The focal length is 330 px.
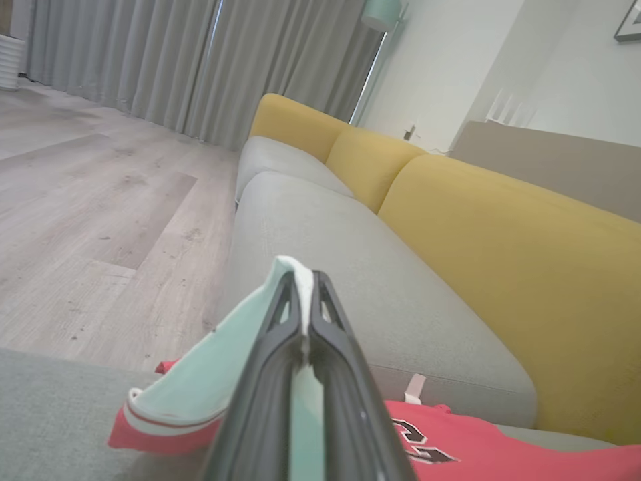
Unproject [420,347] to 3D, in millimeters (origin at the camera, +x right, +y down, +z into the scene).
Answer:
(167, 178, 542)

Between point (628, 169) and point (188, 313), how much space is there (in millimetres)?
1280

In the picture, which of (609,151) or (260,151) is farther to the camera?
(260,151)

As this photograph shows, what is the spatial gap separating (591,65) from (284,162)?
1.42 meters

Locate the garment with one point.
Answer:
(189, 387)

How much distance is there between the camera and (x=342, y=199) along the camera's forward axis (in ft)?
4.45

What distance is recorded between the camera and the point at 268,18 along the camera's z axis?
301.3cm

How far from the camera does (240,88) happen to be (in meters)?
3.21

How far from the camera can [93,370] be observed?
26.0 cm

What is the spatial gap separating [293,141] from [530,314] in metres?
2.24

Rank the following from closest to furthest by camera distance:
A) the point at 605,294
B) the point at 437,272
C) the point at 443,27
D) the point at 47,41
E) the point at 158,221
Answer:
the point at 605,294
the point at 437,272
the point at 158,221
the point at 443,27
the point at 47,41

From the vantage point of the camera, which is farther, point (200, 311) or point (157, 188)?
point (157, 188)

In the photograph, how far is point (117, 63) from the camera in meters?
2.95

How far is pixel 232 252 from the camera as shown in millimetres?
890

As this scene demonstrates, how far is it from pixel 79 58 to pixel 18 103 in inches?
44.53

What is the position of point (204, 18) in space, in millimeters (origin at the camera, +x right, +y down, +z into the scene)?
(-1043, -2005, 2912)

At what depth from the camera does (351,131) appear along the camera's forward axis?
236.7cm

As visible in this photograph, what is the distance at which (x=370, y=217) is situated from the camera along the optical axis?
1278 millimetres
